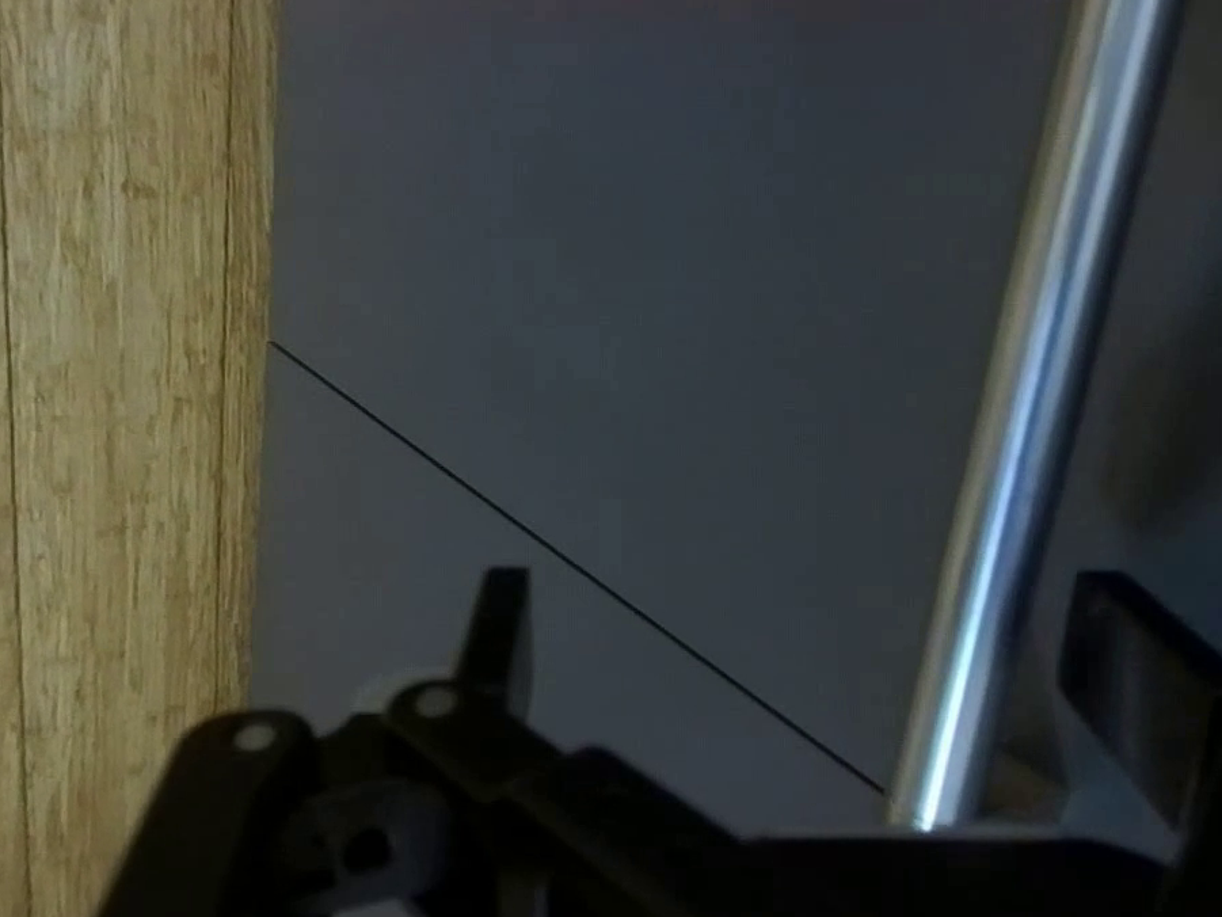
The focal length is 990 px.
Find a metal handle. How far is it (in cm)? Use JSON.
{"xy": [1007, 537], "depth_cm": 15.9}
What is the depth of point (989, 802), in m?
0.19
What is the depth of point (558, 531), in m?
0.34
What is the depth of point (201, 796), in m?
0.10
